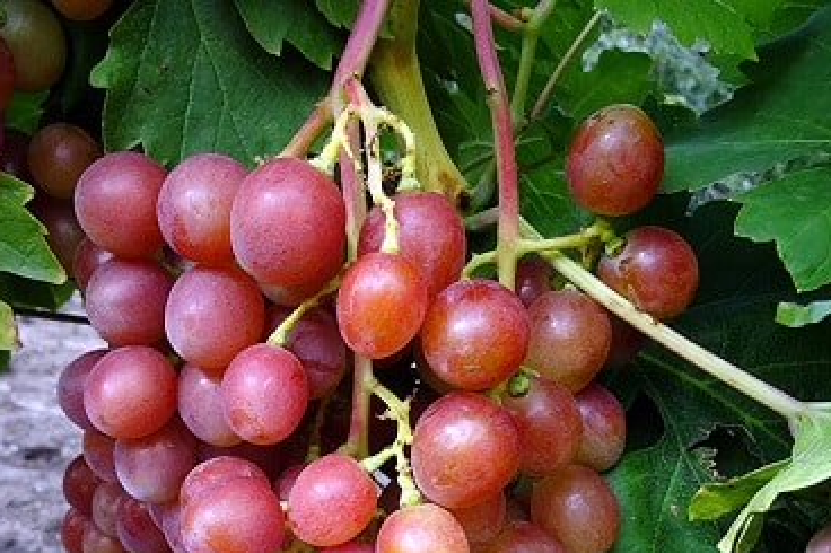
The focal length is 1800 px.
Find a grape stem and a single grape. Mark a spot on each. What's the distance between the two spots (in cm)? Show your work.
Grape stem: pixel (671, 337), depth ≈ 31.6 cm
Single grape: pixel (290, 226), depth ≈ 29.8 cm
Offset in the image plane ≈ 6.9 cm
Depth offset = 31.6 - 29.8 = 1.8 cm
Distance = √(offset in the image plane² + depth offset²) = √(6.9² + 1.8²) = 7.1 cm
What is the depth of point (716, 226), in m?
0.372
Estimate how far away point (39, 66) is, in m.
0.361
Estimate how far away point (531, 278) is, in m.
0.335
